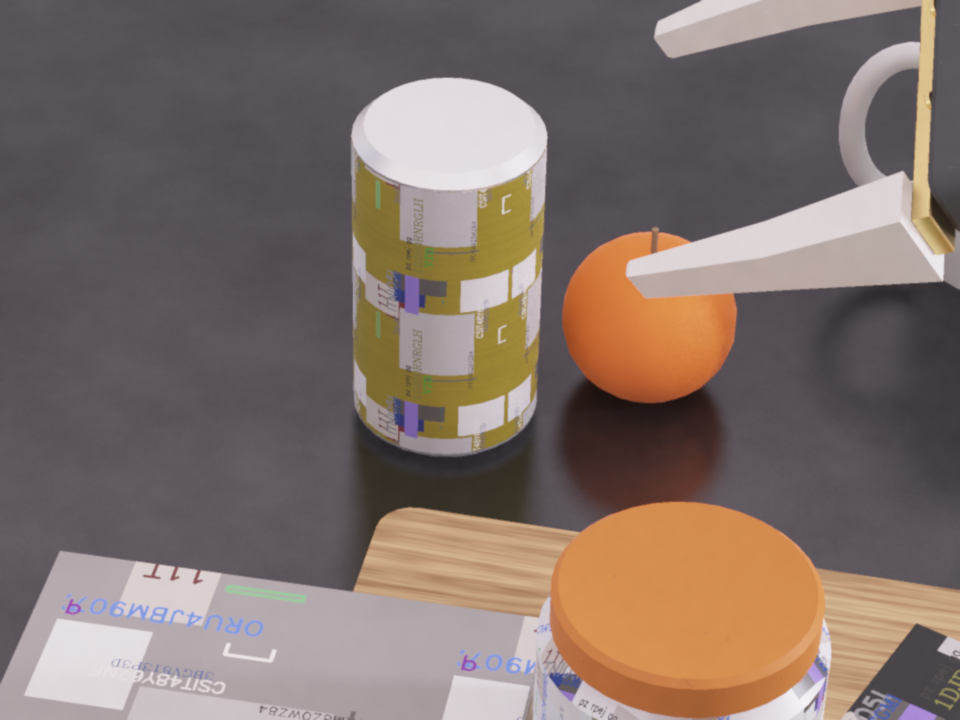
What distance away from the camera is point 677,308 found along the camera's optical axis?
1010 millimetres

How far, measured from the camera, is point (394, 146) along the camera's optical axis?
0.96 m

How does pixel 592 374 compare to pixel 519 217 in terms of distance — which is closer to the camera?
pixel 519 217

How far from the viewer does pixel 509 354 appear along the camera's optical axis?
99.8cm

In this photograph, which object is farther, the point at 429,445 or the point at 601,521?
the point at 429,445

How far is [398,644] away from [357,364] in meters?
0.14

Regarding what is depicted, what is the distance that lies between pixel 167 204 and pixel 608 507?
0.25 metres

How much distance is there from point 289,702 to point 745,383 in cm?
24.9

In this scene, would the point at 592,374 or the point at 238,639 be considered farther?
the point at 592,374

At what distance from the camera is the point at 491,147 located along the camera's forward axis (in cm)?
95.8

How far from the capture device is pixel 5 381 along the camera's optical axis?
1.05m

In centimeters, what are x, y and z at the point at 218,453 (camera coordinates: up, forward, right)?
(-3.3, 102.0, -9.3)

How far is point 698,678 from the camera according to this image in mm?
783

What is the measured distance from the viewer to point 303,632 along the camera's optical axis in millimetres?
915

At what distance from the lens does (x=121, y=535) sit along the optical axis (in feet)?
3.23

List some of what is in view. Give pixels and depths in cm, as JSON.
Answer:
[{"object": "jar", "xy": [682, 621], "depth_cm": 80.1}]

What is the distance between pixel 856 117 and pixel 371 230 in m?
0.22

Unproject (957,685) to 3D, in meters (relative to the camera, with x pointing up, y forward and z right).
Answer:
(-0.061, 0.535, 0.089)
